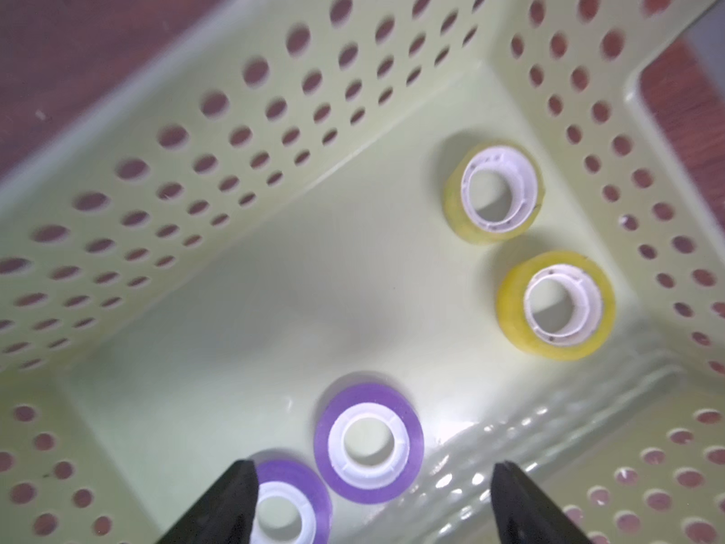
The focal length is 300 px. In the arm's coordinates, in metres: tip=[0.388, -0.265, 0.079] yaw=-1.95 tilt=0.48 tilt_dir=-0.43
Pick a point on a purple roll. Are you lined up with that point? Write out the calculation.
Purple roll: at (368, 442)
Spot straight below the gripper: (373, 403)
Gap right in the picture ≈ -0.002 m
Gap up in the picture ≈ -0.019 m
Picture right, in the arm's axes = (cos(yaw), sin(yaw)) = (cos(-1.95), sin(-1.95)) = (-0.370, -0.929)
Picture up, in the arm's axes = (-sin(yaw), cos(yaw)) = (0.929, -0.370)
Move = gap right × picture right + gap up × picture up = -0.002 × (-0.370, -0.929) + (-0.019) × (0.929, -0.370) = (-0.017, 0.009) m
Target = tip + move = (0.388, -0.265) + (-0.017, 0.009) = (0.371, -0.256) m
Distance to move = √((-0.017)² + 0.009²) = 0.019 m
Lined up (within 0.02 m)? 0.019 < 0.02, so yes
